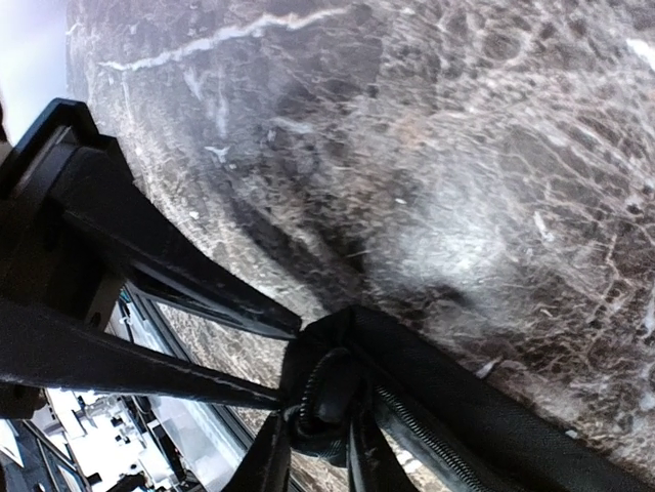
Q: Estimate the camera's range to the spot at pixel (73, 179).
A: 2.8 in.
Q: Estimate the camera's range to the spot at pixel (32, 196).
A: 2.7 in.
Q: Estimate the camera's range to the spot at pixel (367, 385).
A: 3.5 in.
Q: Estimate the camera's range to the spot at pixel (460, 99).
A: 2.6 in.
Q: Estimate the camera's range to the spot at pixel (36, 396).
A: 3.6 in.
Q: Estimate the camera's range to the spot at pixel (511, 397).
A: 3.0 in.
